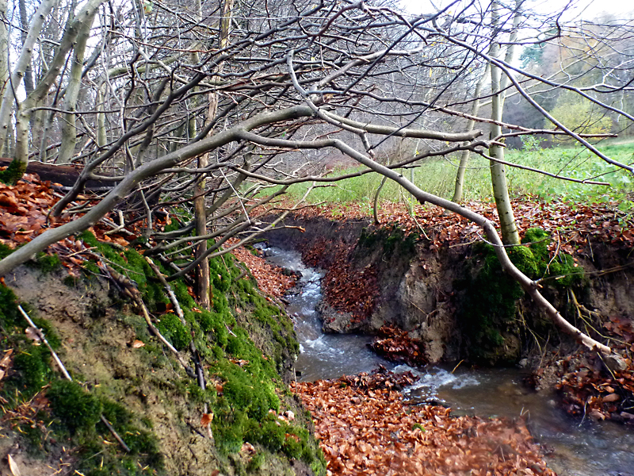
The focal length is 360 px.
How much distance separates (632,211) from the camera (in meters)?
4.71

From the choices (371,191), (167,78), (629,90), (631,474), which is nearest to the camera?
(629,90)

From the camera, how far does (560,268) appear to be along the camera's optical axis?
499 cm

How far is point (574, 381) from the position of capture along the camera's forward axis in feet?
14.6

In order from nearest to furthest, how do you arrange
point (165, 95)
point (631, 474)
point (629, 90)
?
point (629, 90) < point (631, 474) < point (165, 95)

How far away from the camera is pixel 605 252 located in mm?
4945

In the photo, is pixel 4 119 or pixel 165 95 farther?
pixel 165 95

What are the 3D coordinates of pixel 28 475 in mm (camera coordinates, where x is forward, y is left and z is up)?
(1613, 1303, -1071)

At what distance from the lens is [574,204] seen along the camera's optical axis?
5656 mm

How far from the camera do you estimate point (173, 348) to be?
2691 millimetres

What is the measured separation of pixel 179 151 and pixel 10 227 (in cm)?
139

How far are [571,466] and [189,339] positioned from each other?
155 inches

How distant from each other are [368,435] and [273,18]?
15.1 ft

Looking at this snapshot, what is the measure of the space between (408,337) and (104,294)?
5.11 metres

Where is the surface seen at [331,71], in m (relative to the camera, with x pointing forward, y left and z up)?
(3.27, -0.13, 1.52)

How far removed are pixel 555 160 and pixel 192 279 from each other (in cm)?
978

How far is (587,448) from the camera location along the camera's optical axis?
3758mm

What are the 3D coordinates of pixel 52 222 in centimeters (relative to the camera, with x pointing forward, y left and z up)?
(276, 204, 12)

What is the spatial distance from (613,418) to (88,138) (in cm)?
810

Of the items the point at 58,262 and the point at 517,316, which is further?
the point at 517,316

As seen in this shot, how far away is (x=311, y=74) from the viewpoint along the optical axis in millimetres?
5098

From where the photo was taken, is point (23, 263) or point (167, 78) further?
point (167, 78)

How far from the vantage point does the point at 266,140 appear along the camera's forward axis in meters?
2.04
